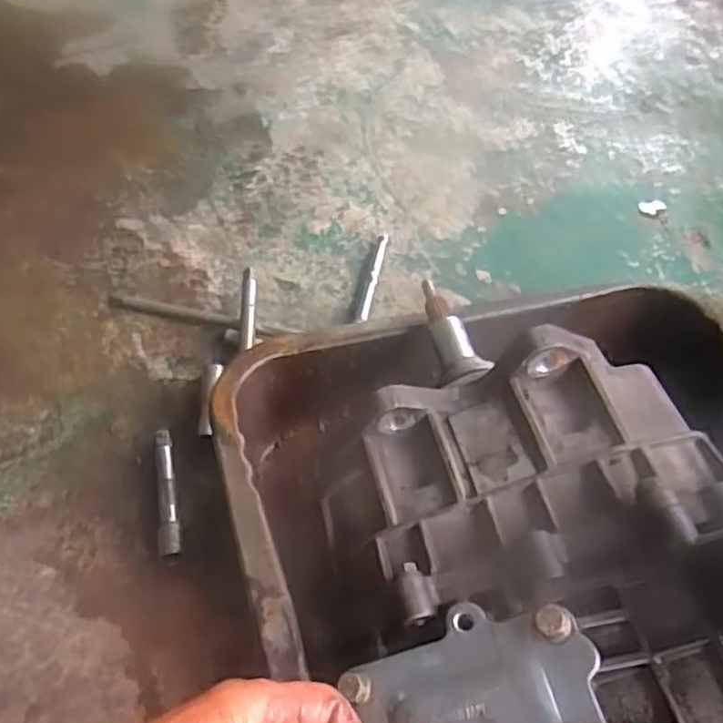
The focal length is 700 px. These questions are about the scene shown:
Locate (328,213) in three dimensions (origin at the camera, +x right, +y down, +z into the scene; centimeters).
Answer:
(-4.2, -17.8, 84.4)

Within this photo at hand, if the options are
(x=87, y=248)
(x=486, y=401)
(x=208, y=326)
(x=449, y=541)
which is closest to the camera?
(x=449, y=541)

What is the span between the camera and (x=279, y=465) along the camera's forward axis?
602mm

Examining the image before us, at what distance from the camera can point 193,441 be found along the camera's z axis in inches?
23.72

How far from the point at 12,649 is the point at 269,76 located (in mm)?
864

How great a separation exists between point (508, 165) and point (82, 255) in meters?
0.542

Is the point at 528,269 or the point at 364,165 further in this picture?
the point at 364,165

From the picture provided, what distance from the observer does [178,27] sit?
115.0 cm

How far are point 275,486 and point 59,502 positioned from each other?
0.181 m

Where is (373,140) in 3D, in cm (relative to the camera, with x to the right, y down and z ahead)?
(1.4, -29.8, 95.3)

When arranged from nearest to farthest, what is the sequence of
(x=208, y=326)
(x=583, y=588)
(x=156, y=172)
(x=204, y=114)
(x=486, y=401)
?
(x=583, y=588)
(x=486, y=401)
(x=208, y=326)
(x=156, y=172)
(x=204, y=114)

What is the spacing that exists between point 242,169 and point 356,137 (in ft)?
0.546

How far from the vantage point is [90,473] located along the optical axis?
586 mm

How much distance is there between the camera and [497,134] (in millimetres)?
967

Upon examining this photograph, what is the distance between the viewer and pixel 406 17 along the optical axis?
1182 mm

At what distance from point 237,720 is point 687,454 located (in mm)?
277

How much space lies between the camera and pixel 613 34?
1.167m

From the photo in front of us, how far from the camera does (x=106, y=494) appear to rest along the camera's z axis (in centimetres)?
57.4

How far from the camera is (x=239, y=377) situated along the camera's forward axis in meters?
0.533

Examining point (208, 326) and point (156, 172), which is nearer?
point (208, 326)

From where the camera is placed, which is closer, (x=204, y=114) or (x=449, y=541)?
(x=449, y=541)

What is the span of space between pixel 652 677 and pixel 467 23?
111.0 centimetres

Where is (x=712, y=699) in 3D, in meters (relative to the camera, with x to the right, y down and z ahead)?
(0.157, 0.153, 0.323)
